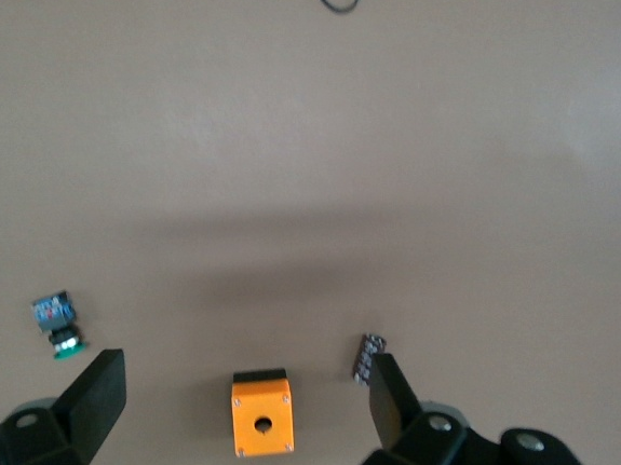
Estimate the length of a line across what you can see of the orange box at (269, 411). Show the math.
True size ≈ 7.2 cm
Endpoints: (232, 415), (291, 410)
Size in the image = √((291 − 232)² + (415 − 410)²) = 59 px
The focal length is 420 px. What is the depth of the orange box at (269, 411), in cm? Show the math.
Depth = focal length × true size / size in the image = 420 × 7.2 / 59 = 51.3 cm
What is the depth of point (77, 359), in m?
0.541
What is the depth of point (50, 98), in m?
0.502
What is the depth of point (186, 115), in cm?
51.8
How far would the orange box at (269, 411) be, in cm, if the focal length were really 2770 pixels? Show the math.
Depth = focal length × true size / size in the image = 2770 × 7.2 / 59 = 338.0 cm
